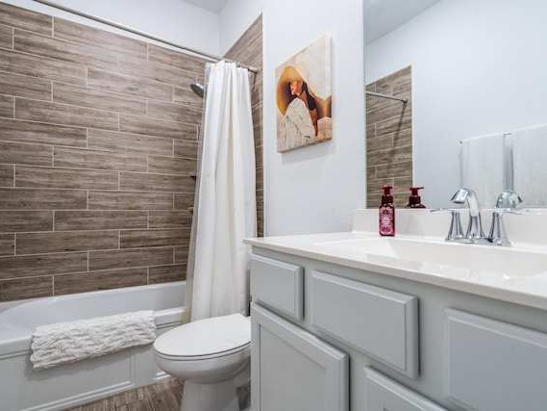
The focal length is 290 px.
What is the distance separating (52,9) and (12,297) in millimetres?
1899

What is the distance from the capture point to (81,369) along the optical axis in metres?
1.42

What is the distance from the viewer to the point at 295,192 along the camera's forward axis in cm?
158

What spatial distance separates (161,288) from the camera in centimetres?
218

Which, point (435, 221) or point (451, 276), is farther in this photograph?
point (435, 221)

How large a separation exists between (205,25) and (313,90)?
1629 millimetres

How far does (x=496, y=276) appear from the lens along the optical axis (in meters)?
0.43

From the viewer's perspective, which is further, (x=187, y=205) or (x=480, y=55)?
(x=187, y=205)

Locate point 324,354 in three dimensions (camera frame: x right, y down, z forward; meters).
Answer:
(0.11, 0.33, 0.63)

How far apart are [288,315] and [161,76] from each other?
7.10 ft

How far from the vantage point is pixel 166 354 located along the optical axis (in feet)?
3.61

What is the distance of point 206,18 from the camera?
7.98ft

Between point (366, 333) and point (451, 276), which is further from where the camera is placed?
point (366, 333)

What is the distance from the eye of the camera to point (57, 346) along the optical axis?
1340 millimetres

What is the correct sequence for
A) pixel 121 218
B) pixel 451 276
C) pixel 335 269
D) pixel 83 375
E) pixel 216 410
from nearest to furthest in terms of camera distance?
pixel 451 276 → pixel 335 269 → pixel 216 410 → pixel 83 375 → pixel 121 218

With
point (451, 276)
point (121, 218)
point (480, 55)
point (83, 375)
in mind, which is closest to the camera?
point (451, 276)

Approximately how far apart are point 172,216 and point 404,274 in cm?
206

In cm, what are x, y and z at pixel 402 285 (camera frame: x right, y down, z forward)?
(22, 14, 51)

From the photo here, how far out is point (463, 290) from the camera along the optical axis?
410 mm

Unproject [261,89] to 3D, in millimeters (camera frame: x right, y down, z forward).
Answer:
(-78, -756, 1872)

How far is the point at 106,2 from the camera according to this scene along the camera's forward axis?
6.59 feet

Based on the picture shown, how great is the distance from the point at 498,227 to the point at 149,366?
1.75m

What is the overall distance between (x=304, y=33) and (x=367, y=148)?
0.75 m
